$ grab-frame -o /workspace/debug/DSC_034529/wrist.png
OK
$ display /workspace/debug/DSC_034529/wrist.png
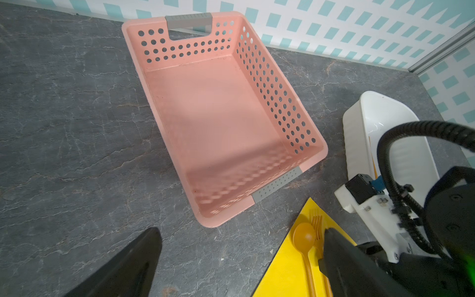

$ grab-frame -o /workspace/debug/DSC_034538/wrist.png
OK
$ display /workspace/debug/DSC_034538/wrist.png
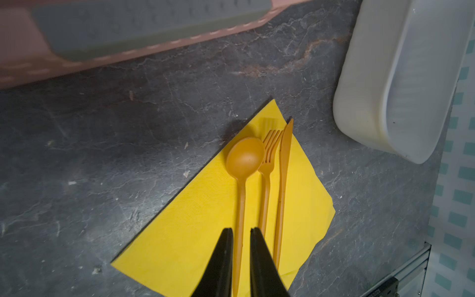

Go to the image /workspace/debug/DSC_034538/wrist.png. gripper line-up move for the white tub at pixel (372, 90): Right 5.3 in, up 2.3 in.
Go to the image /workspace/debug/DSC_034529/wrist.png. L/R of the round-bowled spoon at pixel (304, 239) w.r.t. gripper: Right.
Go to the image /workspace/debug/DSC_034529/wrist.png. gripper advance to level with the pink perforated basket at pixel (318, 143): 6.6 in.
